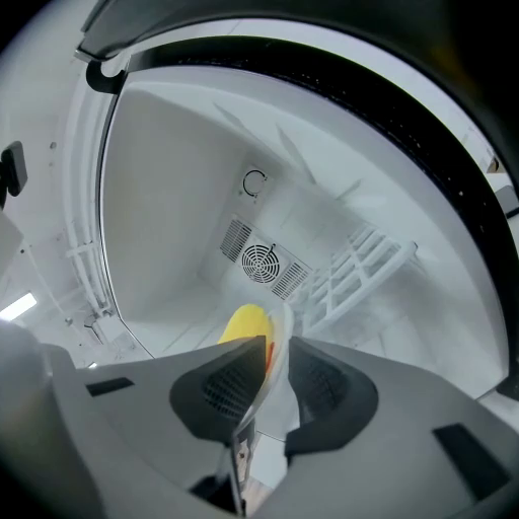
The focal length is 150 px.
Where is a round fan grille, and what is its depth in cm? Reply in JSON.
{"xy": [261, 262], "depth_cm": 29.9}
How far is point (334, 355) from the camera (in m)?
0.07
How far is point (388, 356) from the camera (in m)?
0.18
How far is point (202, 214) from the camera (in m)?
0.26
